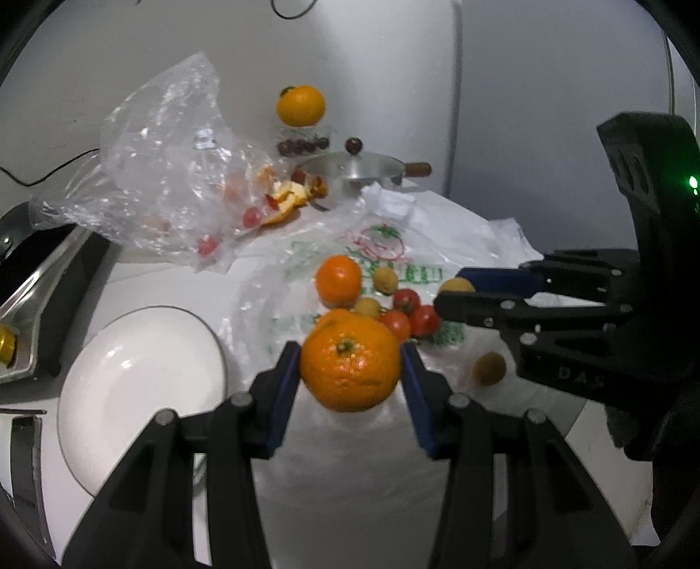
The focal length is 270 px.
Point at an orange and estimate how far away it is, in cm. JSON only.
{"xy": [351, 360], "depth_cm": 10.0}
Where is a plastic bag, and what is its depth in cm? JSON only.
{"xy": [173, 184], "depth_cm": 25.9}
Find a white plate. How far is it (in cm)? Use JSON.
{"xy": [156, 358], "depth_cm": 18.2}
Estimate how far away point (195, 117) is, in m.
0.254
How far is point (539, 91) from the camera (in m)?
0.303
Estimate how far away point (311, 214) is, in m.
0.403
